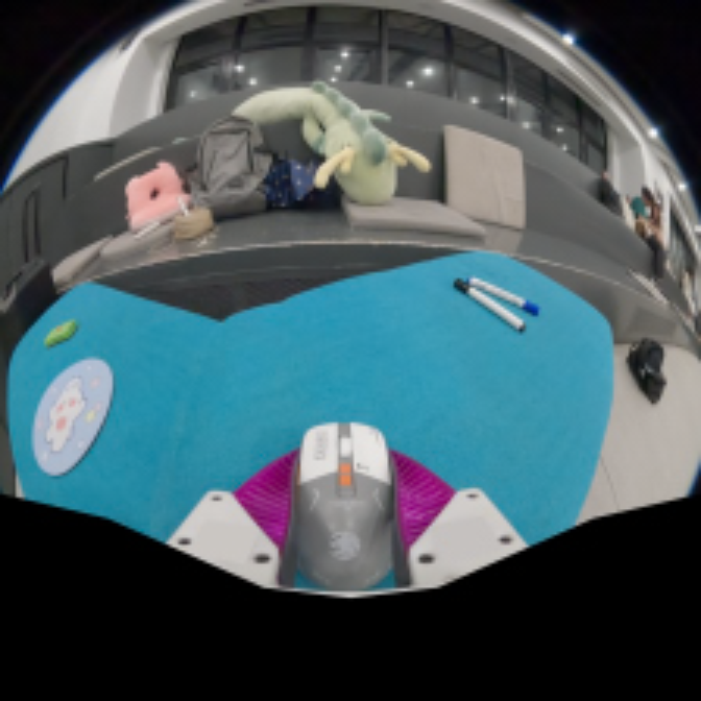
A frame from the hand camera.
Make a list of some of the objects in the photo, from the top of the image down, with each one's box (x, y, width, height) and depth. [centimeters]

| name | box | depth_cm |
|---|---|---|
| green dragon plush toy | [235, 81, 197, 122] | 71.1 |
| gray backpack | [188, 116, 84, 103] | 76.6 |
| beige cushion | [444, 125, 82, 103] | 95.2 |
| dark blue patterned fabric | [263, 160, 78, 50] | 86.3 |
| pink pillow | [125, 163, 66, 69] | 80.8 |
| beige cushion | [341, 197, 144, 41] | 78.7 |
| small tan pouch | [172, 207, 41, 34] | 68.9 |
| whiteboard marker | [454, 279, 72, 53] | 42.7 |

